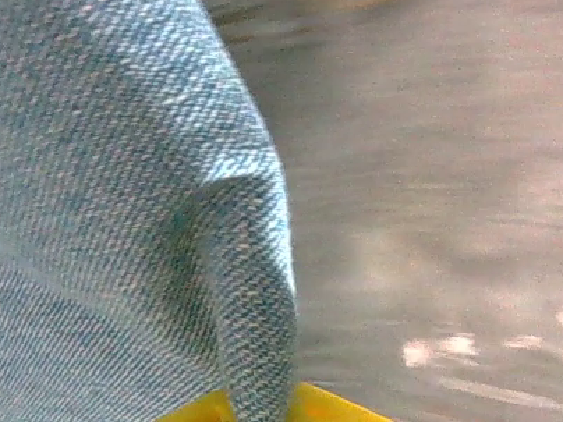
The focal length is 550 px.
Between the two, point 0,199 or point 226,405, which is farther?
point 0,199

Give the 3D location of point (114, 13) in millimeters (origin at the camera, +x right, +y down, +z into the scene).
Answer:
(-36, -42, 114)

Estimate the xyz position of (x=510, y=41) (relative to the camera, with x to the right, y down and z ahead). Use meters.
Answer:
(0.047, -0.035, 0.112)

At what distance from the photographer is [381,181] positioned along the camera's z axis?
12.7 centimetres

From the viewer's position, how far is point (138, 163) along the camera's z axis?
121 millimetres

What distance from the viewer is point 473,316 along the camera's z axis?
0.13m

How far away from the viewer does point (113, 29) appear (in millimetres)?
115

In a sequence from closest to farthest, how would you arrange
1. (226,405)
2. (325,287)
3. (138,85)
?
1. (226,405)
2. (138,85)
3. (325,287)

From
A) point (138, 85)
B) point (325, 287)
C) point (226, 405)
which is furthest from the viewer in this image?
point (325, 287)

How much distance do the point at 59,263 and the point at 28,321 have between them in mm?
24

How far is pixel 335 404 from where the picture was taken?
0.08 m

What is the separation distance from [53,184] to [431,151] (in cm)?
8.8

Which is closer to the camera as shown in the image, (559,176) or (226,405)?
(226,405)

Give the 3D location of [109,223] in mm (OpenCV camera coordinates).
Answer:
(-41, 3, 127)

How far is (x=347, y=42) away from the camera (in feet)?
0.39

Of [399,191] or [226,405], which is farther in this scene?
[399,191]

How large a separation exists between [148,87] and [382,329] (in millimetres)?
81

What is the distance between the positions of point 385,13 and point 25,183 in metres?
0.09

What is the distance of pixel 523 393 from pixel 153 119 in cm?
10.9

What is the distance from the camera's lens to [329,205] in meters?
0.13

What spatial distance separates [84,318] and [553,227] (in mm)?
115

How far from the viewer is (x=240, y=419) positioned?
0.08 metres

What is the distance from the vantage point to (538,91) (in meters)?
0.11
